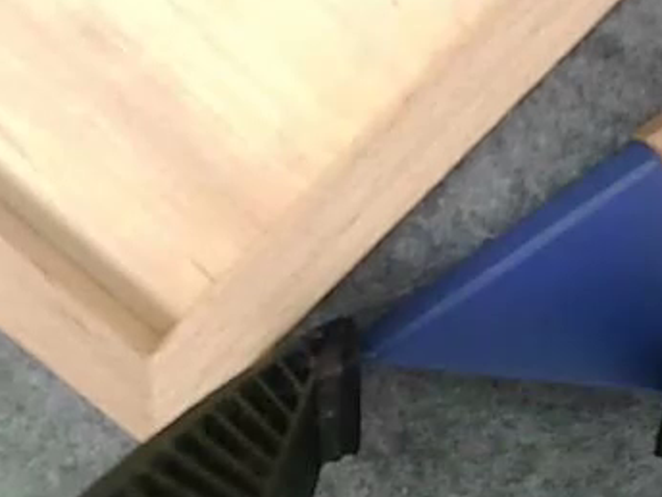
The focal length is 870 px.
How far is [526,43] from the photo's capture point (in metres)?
0.104

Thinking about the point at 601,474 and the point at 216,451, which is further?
the point at 601,474

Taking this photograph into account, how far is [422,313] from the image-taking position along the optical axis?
115 mm

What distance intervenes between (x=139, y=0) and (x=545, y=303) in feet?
0.214

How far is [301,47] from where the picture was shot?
114 millimetres

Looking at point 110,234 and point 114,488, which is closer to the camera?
point 114,488

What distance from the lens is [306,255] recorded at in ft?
0.372

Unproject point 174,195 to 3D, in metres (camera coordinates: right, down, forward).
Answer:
(-0.021, -0.007, 0.119)

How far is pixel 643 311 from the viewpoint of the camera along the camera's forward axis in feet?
0.371

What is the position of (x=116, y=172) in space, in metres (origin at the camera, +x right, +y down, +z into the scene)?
(-0.028, -0.010, 0.118)

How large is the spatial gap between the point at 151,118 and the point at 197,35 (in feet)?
0.041

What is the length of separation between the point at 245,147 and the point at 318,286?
0.021 metres

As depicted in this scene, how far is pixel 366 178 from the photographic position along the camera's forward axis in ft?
0.363

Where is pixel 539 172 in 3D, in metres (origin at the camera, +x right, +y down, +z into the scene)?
(0.029, -0.011, 0.119)

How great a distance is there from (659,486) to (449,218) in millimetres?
53

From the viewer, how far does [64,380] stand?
4.64 inches

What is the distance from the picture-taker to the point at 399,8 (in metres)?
0.112

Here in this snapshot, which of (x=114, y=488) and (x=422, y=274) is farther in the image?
(x=422, y=274)

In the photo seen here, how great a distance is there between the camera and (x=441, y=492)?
131 mm

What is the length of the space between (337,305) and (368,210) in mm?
18
